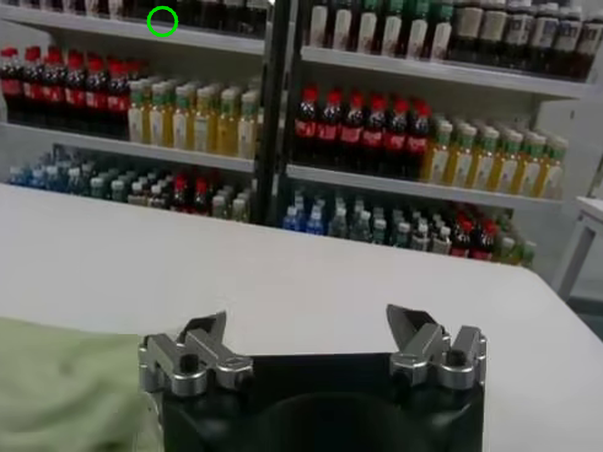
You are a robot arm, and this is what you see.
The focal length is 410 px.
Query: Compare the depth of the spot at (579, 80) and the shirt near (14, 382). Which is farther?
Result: The spot at (579, 80).
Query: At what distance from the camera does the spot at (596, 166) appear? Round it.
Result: Approx. 1.2m.
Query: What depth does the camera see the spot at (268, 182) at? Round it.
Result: Approx. 1.3m.
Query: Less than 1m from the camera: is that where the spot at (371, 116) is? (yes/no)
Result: No.
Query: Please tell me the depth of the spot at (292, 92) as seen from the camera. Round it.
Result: Approx. 1.3m.
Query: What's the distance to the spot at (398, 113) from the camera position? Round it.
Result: Approx. 1.3m.
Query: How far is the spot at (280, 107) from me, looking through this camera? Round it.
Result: Approx. 1.2m.
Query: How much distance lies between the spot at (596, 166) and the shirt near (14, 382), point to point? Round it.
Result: Approx. 1.4m.
